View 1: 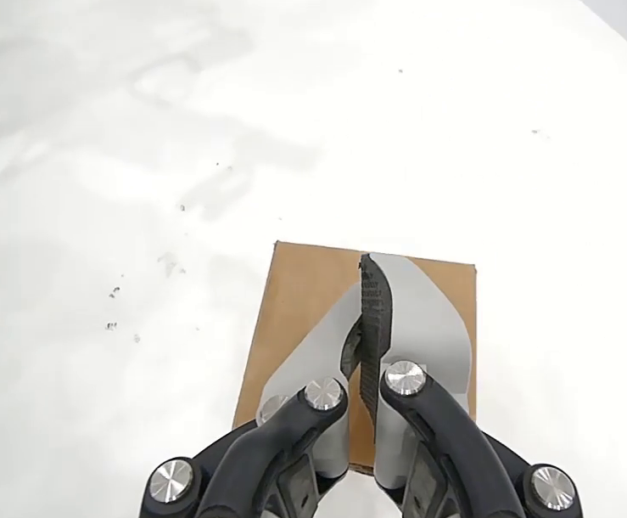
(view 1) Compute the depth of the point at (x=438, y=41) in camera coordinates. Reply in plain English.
Relative to the camera, the point at (x=438, y=41) sits at a depth of 31.9 cm.

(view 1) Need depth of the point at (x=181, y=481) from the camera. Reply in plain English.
The camera sees the point at (x=181, y=481) at a depth of 7.5 cm.

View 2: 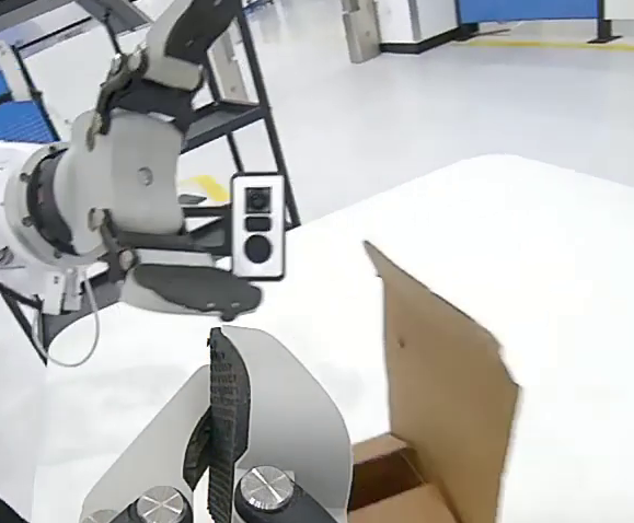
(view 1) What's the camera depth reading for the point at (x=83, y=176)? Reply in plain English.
By my estimate, the point at (x=83, y=176) is 30.1 cm from the camera.

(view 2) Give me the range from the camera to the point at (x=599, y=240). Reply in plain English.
From the lens, the point at (x=599, y=240) is about 47.0 cm away.

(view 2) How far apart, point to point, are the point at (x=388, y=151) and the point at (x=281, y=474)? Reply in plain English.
distance from the point at (x=388, y=151) to the point at (x=281, y=474) is roughly 266.8 cm

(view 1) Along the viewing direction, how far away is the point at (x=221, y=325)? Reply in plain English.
Along the camera's viewing axis, the point at (x=221, y=325) is 24.4 cm out.

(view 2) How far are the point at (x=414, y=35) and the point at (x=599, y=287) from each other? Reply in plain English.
Measured point to point, the point at (x=414, y=35) and the point at (x=599, y=287) are 413.0 cm apart.

